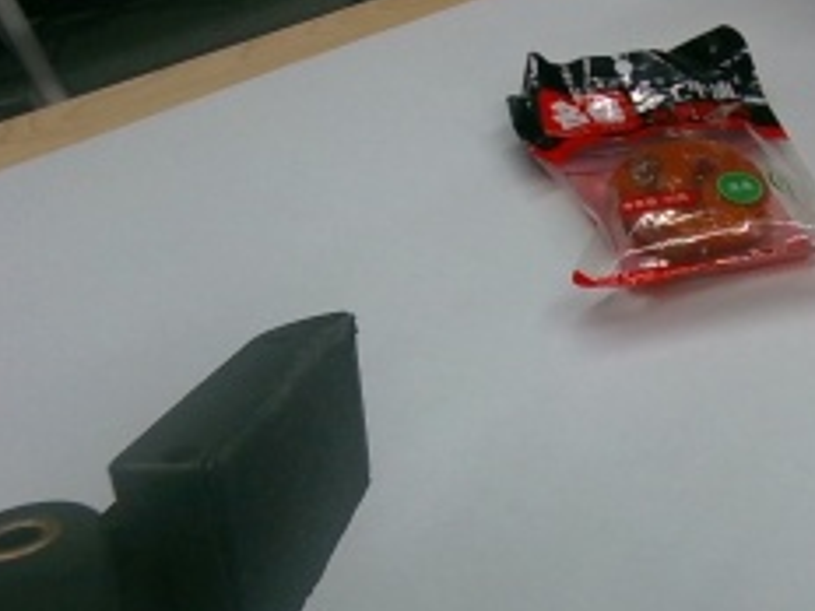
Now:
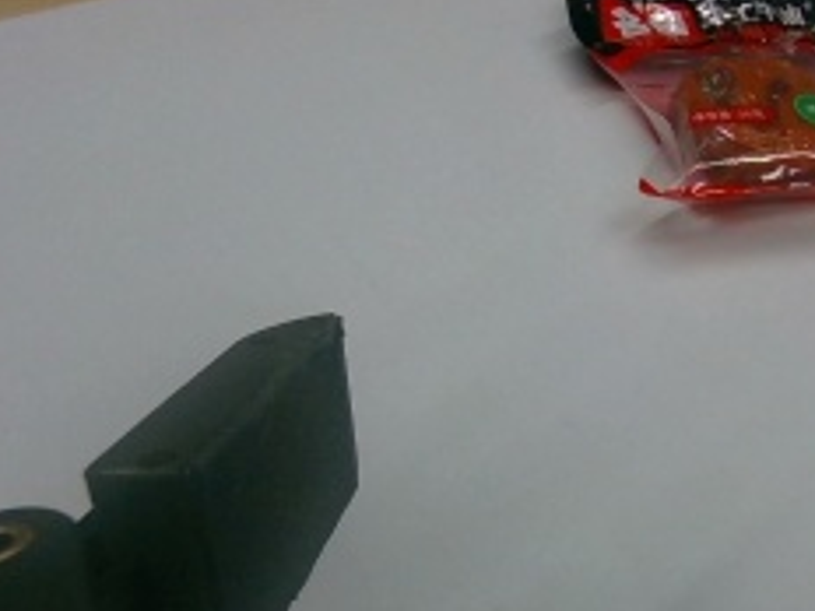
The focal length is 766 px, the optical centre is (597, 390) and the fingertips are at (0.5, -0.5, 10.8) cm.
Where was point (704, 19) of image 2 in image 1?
[638, 104]
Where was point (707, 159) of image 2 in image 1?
[636, 245]
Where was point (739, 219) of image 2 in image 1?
[673, 295]
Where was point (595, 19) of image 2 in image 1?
[535, 116]
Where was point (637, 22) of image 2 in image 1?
[576, 113]
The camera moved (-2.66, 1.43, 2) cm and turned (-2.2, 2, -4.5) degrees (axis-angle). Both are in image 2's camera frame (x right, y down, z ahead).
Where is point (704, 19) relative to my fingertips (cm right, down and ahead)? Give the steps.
Same point in image 1: (638, 104)
Lens distortion: small
With the camera's turn undone = (638, 104) rotated by (2.2, -2, 4.5) degrees = (635, 74)
Parallax in x = 635 - 704 = -69 px
Pixels from centre = 635 - 597 = 38 px
Depth = (focal length × move right - pixels from centre × move ahead) / parallax = (766 × (-2.66) - 38 × 2) / (-69) = (-2037.56 - 76) / (-69) = -2113.56 / (-69) = 30.6 cm
Right of the camera = (x - centre x) × depth / focal length = (704 - 597) × 30.6 / 766 = 4.3 cm
Down from the camera = (y - centre y) × depth / focal length = (19 - 390) × 30.6 / 766 = -14.8 cm
From the fingertips = (right, down, depth) - fingertips = (4.3, -14.8, 30.6) - (0.5, -0.5, 10.8) = (3.8, -14.3, 19.8) cm
Between the fingers? no
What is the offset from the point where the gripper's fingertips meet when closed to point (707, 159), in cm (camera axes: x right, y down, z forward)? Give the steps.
Same point in image 1: (636, 245)
Lens distortion: small
With the camera's turn undone = (636, 245) rotated by (2.2, -2, 4.5) degrees = (622, 217)
Parallax in x = 622 - 707 = -85 px
Pixels from centre = 622 - 597 = 25 px
Depth = (focal length × move right - pixels from centre × move ahead) / parallax = (766 × (-2.66) - 25 × 2) / (-85) = (-2037.56 - 50) / (-85) = -2087.56 / (-85) = 24.6 cm
Right of the camera = (x - centre x) × depth / focal length = (707 - 597) × 24.6 / 766 = 3.5 cm
Down from the camera = (y - centre y) × depth / focal length = (159 - 390) × 24.6 / 766 = -7.4 cm
From the fingertips = (right, down, depth) - fingertips = (3.5, -7.4, 24.6) - (0.5, -0.5, 10.8) = (3.0, -6.9, 13.8) cm
Between the fingers? no
